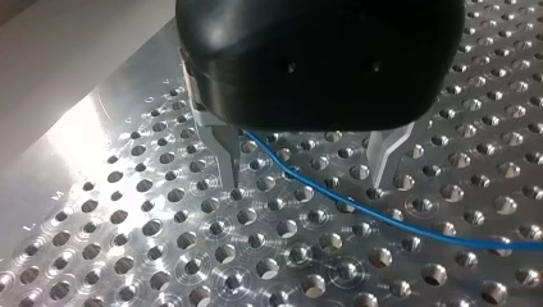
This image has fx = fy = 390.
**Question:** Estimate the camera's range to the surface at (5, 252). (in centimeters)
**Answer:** Somewhere near 18.5 centimeters.

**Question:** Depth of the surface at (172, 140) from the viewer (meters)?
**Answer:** The surface at (172, 140) sits about 0.220 meters away.

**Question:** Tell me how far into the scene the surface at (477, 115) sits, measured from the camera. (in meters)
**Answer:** It's about 0.194 meters away.

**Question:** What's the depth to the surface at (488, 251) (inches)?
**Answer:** Around 5.8 inches.

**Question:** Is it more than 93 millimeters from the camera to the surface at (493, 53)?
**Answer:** yes

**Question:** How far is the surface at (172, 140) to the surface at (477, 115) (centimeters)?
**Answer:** Around 16.1 centimeters, point to point.

